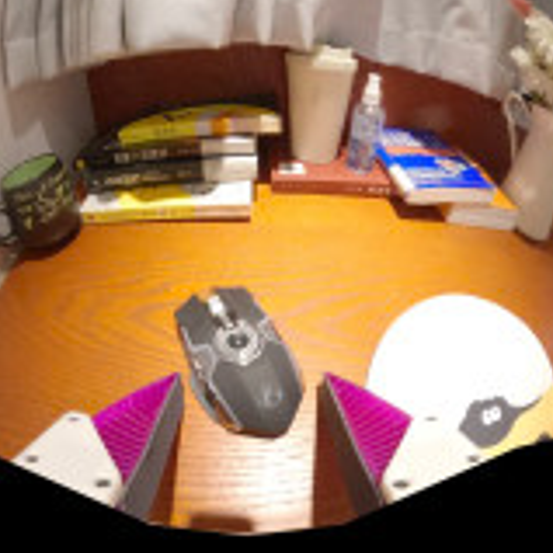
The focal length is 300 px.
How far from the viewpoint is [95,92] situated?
389 millimetres

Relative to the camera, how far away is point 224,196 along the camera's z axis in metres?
0.327

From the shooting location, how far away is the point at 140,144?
32.8 cm

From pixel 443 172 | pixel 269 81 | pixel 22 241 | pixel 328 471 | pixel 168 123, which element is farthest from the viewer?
pixel 269 81

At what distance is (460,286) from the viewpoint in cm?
28.3

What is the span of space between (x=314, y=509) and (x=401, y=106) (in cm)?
56.7

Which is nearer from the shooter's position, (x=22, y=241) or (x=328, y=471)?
(x=328, y=471)

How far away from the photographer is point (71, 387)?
0.610ft

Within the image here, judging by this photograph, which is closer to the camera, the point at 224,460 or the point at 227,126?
the point at 224,460

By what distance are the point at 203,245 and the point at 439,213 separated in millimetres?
317

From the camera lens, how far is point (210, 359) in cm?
18.3

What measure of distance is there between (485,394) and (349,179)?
301 millimetres

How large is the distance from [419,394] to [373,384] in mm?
39

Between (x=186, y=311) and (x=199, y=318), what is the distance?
0.058 feet

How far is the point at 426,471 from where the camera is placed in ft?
0.225

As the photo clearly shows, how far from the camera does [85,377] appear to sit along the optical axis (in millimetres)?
195

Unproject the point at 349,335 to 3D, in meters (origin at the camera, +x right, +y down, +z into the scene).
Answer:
(0.060, 0.048, 0.240)

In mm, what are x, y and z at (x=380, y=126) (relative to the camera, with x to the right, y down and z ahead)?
(137, -187, 338)

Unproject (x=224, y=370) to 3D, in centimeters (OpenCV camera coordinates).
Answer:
(-3.1, 5.8, 17.9)

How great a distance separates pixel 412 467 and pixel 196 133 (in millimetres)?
373

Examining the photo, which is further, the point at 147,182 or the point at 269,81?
the point at 269,81

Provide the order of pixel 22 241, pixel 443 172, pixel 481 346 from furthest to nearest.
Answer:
pixel 443 172, pixel 22 241, pixel 481 346

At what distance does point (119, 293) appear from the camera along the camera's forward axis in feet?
0.839
